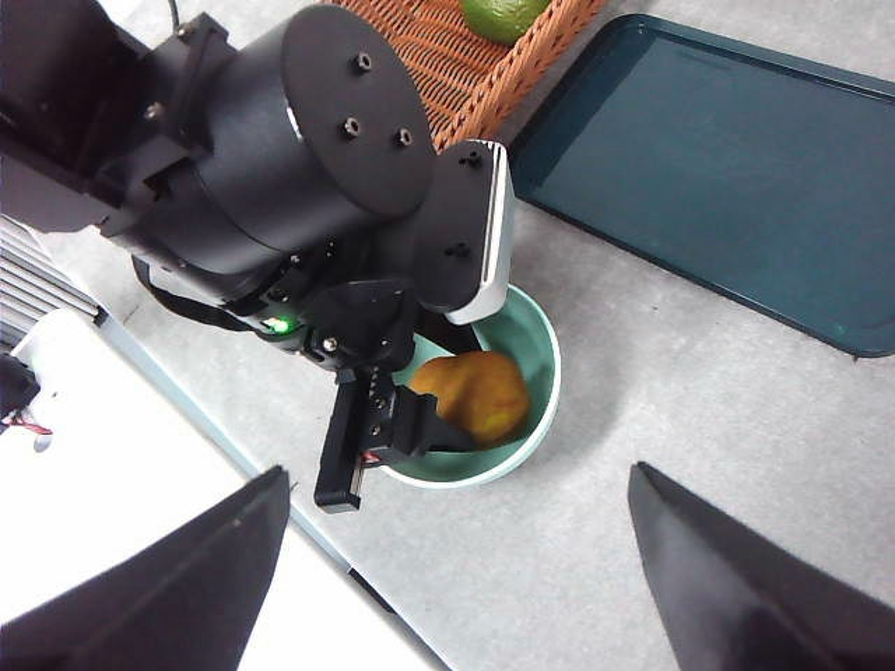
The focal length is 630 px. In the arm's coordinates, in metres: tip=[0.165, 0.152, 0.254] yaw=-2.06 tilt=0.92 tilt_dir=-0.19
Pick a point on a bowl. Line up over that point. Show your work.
Bowl: at (546, 351)
Going straight down, the gripper lands at: (623, 599)
Offset right in the image ≈ -0.020 m
Offset up in the image ≈ 0.118 m
Image right, in the arm's axes = (cos(yaw), sin(yaw)) = (cos(-2.06), sin(-2.06)) = (-0.470, -0.883)
Image up, in the arm's axes = (-sin(yaw), cos(yaw)) = (0.883, -0.470)
Move = offset right × image right + offset up × image up = -0.020 × (-0.470, -0.883) + 0.118 × (0.883, -0.470) = (0.114, -0.038) m
New position = tip + move = (0.165, 0.152) + (0.114, -0.038) = (0.279, 0.114) m
Length of the move = √(0.114² + (-0.038)²) = 0.120 m
Lined up before moving (within 0.02 m)? 0.120 ≥ 0.02, so no
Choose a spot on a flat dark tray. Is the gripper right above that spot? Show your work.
Flat dark tray: at (727, 155)
Going straight down, the gripper lands at: (623, 599)
Offset right in the image ≈ 0.093 m
Offset up in the image ≈ 0.250 m
Image right, in the arm's axes = (cos(yaw), sin(yaw)) = (cos(-2.06), sin(-2.06)) = (-0.470, -0.883)
Image up, in the arm's axes = (-sin(yaw), cos(yaw)) = (0.883, -0.470)
Move = offset right × image right + offset up × image up = 0.093 × (-0.470, -0.883) + 0.250 × (0.883, -0.470) = (0.177, -0.200) m
New position = tip + move = (0.165, 0.152) + (0.177, -0.200) = (0.342, -0.048) m
Length of the move = √(0.177² + (-0.200)²) = 0.267 m
Lined up (within 0.02 m)? 0.267 ≥ 0.02, so no
